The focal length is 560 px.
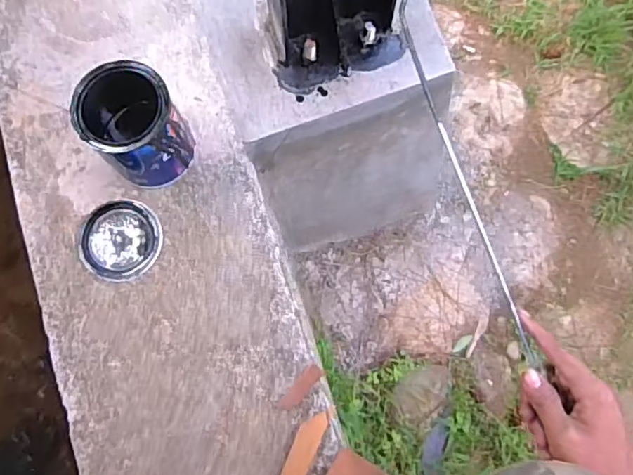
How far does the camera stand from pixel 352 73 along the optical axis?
0.768m

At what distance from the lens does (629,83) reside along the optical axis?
4.546ft

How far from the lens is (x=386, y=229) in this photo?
1337mm

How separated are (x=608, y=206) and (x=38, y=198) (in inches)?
48.59

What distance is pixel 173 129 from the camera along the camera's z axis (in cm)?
65.4

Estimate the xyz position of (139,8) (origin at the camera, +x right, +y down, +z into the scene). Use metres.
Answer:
(-0.247, -0.321, 0.788)

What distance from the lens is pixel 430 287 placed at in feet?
4.317

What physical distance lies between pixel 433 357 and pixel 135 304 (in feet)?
2.554

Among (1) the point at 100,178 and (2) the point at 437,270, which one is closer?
(1) the point at 100,178

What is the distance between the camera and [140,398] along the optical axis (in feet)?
2.201

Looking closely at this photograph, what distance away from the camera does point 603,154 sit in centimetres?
138.9

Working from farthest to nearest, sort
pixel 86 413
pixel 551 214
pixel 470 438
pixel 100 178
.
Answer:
pixel 551 214 > pixel 470 438 > pixel 100 178 > pixel 86 413

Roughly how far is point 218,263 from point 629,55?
125.8cm

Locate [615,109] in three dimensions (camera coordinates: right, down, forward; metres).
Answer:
(0.739, -0.316, 1.395)

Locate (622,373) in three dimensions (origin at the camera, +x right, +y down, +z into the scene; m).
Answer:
(0.691, 0.307, 1.274)

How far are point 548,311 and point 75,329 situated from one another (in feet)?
3.440

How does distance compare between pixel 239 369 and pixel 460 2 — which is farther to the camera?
pixel 460 2

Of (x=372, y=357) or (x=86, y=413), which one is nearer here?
(x=86, y=413)

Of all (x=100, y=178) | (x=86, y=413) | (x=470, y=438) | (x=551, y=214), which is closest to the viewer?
(x=86, y=413)

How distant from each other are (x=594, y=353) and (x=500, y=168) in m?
0.479

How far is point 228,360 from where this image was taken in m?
0.680

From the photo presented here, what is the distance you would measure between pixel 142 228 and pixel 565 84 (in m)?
1.165

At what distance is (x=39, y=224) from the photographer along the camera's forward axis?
28.47 inches
